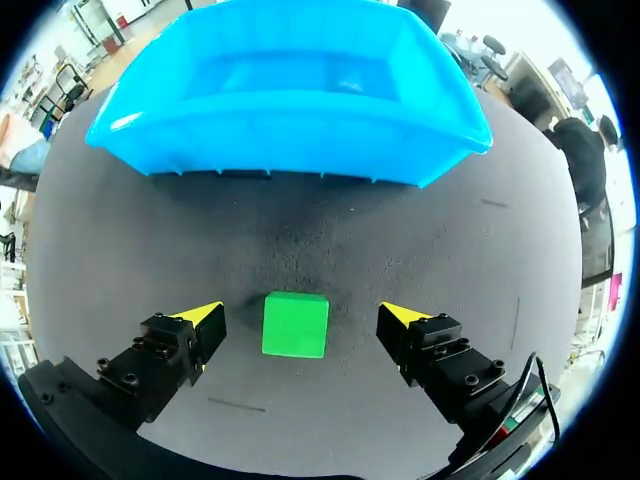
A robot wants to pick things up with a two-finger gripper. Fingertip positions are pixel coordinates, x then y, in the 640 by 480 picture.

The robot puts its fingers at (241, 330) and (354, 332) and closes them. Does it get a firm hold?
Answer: Yes

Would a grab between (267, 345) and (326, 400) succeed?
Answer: No

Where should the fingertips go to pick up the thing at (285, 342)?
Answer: [[252, 315], [343, 320]]

